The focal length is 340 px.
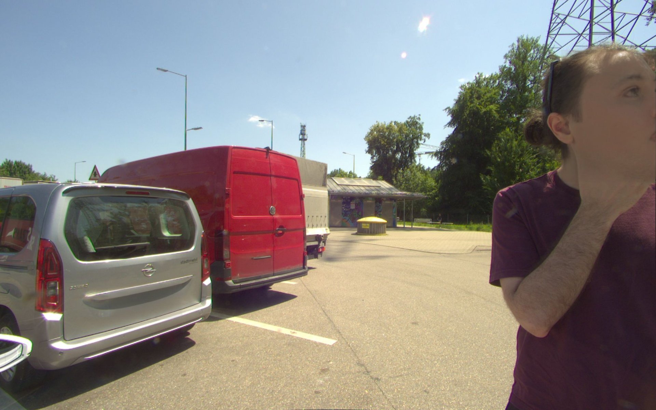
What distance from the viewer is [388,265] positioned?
9.91 meters

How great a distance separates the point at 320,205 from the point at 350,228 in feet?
57.9

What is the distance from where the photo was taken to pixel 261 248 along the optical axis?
533 centimetres

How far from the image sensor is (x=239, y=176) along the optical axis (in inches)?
200

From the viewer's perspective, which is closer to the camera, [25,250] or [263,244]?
[25,250]

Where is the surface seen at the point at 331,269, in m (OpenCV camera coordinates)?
(0.08, 1.55, 9.34)

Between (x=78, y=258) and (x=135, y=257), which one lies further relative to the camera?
(x=135, y=257)

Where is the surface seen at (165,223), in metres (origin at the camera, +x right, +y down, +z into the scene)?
(-2.11, 0.16, 4.37)

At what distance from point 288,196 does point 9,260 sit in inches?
146

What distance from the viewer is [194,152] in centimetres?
545

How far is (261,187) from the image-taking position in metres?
5.40

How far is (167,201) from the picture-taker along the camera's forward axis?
12.0ft

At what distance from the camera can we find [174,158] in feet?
19.0

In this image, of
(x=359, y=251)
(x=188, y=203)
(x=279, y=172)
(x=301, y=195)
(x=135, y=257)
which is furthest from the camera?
(x=359, y=251)

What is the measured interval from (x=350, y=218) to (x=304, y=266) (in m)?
23.5

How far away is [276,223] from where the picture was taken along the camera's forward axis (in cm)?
559

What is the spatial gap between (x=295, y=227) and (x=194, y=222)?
228 centimetres

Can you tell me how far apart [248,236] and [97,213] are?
7.04 ft

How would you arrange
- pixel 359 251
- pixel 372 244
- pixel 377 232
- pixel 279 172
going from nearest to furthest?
1. pixel 279 172
2. pixel 359 251
3. pixel 372 244
4. pixel 377 232

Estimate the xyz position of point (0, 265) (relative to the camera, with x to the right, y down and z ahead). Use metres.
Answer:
(-2.87, 0.46, 2.93)

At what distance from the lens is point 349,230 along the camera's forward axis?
25.0m

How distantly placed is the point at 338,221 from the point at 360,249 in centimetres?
1490

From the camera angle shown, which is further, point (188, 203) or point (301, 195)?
point (301, 195)
